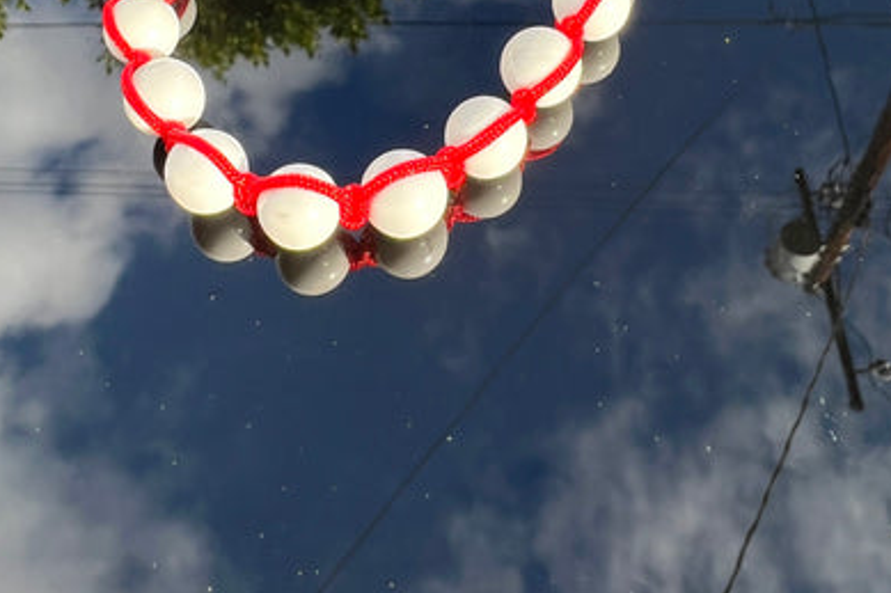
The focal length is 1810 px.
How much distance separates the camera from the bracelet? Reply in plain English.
The scene depth at the bracelet is 0.212m.
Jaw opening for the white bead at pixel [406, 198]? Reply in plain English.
Measured across, the white bead at pixel [406, 198] comes to 0.010m.
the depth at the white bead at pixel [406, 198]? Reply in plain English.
From the viewpoint of this photo, the white bead at pixel [406, 198] is 0.206m away.
